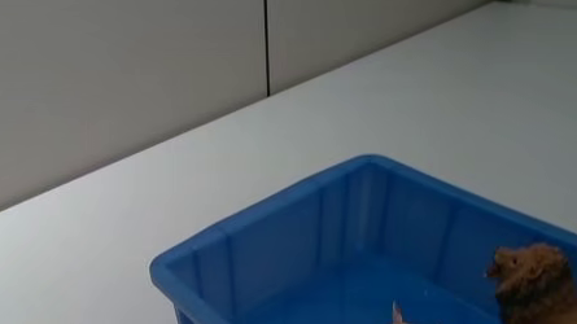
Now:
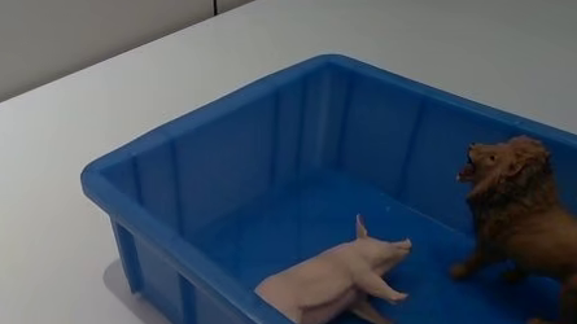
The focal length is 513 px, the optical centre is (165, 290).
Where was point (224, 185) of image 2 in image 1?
[273, 270]
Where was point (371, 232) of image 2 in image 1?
[406, 318]
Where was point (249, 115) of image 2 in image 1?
[296, 211]
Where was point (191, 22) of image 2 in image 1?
[245, 104]
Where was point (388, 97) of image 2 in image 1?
[423, 196]
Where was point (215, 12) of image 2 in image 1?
[268, 93]
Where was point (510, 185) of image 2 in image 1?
[530, 288]
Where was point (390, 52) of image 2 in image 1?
[433, 135]
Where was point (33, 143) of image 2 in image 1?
[102, 219]
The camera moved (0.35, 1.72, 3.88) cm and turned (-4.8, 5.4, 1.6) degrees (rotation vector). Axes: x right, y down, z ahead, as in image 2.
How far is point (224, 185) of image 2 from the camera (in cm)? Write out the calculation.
In image 1: (273, 270)
Lens distortion: small
Without the rotation = (273, 270) rotated by (4.8, -5.4, -1.6) degrees = (223, 225)
Shift in y = 225 − 185 = 40 px
Pixels from centre = 225 − 290 = -65 px
Depth = (focal length × move down − pixels from centre × move ahead) / shift = (513 × 1.72 − (-65) × 3.88) / 40 = (882.36 − (-252.2)) / 40 = 1134.56 / 40 = 28.4 cm
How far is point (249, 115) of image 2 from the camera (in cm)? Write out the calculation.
In image 1: (296, 211)
Lens distortion: small
Without the rotation = (296, 211) rotated by (4.8, -5.4, -1.6) degrees = (244, 165)
Shift in y = 165 − 115 = 50 px
Pixels from centre = 165 − 290 = -125 px
Depth = (focal length × move down − pixels from centre × move ahead) / shift = (513 × 1.72 − (-125) × 3.88) / 50 = (882.36 − (-485)) / 50 = 1367.36 / 50 = 27.3 cm
